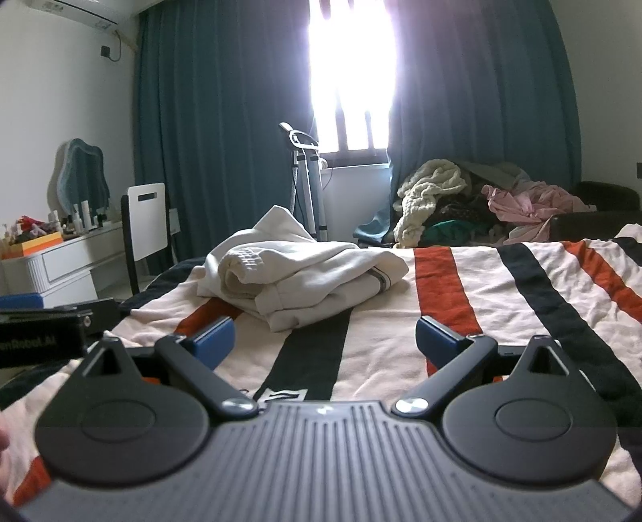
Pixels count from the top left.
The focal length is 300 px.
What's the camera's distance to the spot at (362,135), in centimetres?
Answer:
180.3 centimetres
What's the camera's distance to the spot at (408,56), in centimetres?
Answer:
143.5 centimetres
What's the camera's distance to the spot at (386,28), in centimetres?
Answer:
142.1 centimetres
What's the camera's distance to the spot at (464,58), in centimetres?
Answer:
139.5 centimetres
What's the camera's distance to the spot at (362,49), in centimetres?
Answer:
156.7 centimetres
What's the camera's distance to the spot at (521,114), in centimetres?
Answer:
143.9 centimetres
